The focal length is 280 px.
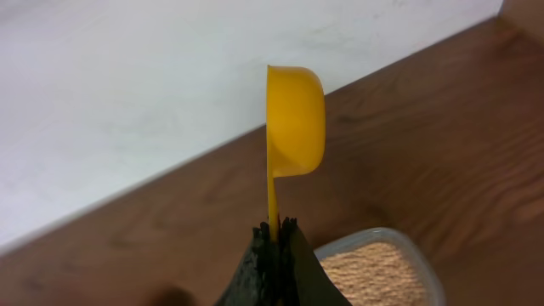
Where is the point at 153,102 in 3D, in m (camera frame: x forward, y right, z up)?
(0.451, -0.190, 0.080)

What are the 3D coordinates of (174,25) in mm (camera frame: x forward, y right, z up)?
(372, -128, 171)

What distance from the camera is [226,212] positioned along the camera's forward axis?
500 mm

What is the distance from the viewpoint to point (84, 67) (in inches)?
14.74

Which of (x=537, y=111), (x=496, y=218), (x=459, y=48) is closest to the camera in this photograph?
(x=496, y=218)

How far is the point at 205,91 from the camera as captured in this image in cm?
46.8

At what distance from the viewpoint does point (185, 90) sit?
454 mm

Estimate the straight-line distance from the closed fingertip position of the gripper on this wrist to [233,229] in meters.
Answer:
0.403

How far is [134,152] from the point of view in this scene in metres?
0.518

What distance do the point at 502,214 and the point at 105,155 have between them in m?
0.644

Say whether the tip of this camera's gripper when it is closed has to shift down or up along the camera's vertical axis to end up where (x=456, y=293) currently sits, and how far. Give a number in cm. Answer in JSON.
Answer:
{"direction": "down", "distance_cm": 15.0}

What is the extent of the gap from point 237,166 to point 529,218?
18.05 inches

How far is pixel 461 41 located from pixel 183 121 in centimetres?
58.1

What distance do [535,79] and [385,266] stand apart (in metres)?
0.434

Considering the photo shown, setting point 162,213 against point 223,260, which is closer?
point 223,260

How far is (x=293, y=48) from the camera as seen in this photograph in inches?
18.08

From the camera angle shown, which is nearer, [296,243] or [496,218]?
[296,243]

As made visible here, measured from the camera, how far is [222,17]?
38.5cm

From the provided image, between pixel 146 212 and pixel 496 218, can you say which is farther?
pixel 146 212

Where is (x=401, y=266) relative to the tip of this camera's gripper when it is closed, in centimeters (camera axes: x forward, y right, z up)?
(25.8, 17.0, -11.3)

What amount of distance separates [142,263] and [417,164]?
1.668 ft

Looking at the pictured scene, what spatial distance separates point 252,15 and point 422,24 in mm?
336

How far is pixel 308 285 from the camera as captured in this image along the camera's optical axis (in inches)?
2.38

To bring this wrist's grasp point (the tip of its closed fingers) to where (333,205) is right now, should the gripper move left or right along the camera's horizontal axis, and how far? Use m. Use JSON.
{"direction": "right", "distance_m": 0.107}

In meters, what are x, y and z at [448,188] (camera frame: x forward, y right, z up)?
(0.425, 0.278, -0.057)

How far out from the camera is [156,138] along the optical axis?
511 millimetres

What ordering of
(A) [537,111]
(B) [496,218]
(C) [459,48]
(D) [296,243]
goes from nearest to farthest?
(D) [296,243]
(B) [496,218]
(A) [537,111]
(C) [459,48]
